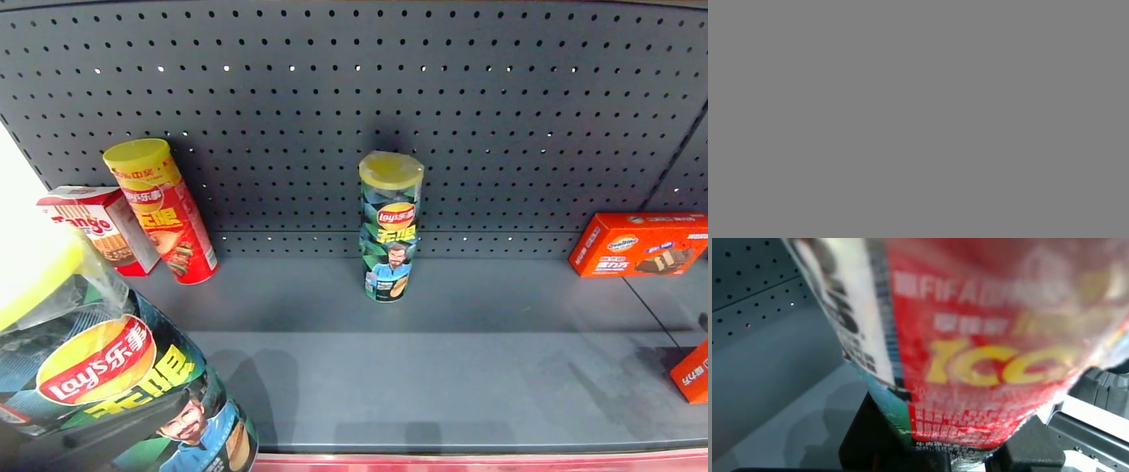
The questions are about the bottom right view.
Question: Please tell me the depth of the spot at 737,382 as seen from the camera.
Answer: About 28.5 cm

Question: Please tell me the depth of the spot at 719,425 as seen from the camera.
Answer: About 24.9 cm

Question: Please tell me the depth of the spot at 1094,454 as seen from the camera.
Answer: About 37.0 cm

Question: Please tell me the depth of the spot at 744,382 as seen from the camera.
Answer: About 28.6 cm

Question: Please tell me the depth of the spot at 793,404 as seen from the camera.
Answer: About 27.9 cm

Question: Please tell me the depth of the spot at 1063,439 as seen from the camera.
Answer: About 38.8 cm

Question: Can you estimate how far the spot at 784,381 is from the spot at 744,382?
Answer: About 4.8 cm

